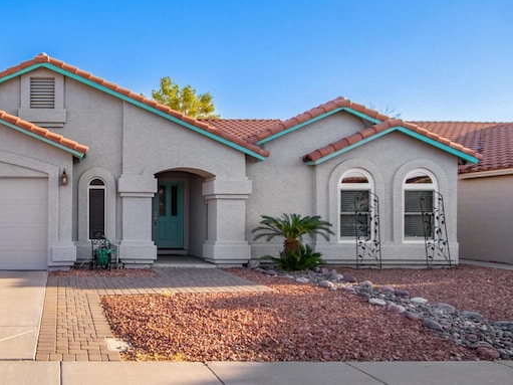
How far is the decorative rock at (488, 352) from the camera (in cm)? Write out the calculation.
Edges: (475, 351), (499, 355)
True span ≈ 31.0 cm
Span in pixels = √((499 − 475)² + (355 − 351)²) = 24 px
Focal length ≈ 640 px
Distance from the camera = focal length × true span ÷ span in pixels = 640 × 31.0 ÷ 24 = 826.7 cm
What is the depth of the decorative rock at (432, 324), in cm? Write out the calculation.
Edges: (422, 320), (443, 329)
True span ≈ 33.3 cm
Span in pixels = √((443 − 422)² + (329 − 320)²) = 23 px
Distance from the camera = focal length × true span ÷ span in pixels = 640 × 33.3 ÷ 23 = 926.6 cm
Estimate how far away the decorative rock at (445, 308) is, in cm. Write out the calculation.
Edges: (436, 304), (455, 311)
True span ≈ 34.0 cm
Span in pixels = √((455 − 436)² + (311 − 304)²) = 20 px
Distance from the camera = focal length × true span ÷ span in pixels = 640 × 34.0 ÷ 20 = 1088.0 cm
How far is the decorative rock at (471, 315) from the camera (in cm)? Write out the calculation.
Edges: (461, 311), (484, 320)
True span ≈ 38.8 cm
Span in pixels = √((484 − 461)² + (320 − 311)²) = 25 px
Distance from the camera = focal length × true span ÷ span in pixels = 640 × 38.8 ÷ 25 = 993.3 cm
